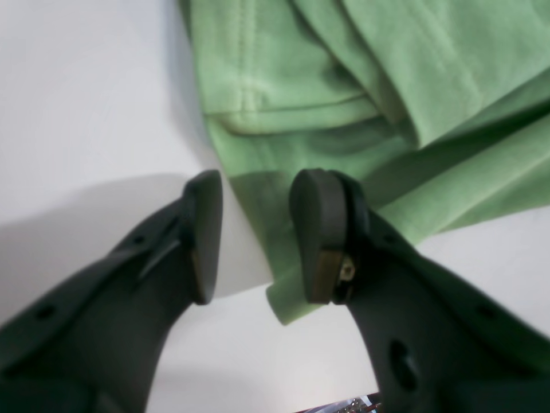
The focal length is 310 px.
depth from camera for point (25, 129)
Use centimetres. It's roughly 12.0 cm from the lens.
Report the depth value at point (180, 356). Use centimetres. 16.8 cm, roughly.
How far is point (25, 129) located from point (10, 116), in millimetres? 7 mm or so.
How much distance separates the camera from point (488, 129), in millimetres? I'd say 117 mm.
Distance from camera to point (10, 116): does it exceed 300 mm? no
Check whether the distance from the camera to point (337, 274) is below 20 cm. yes
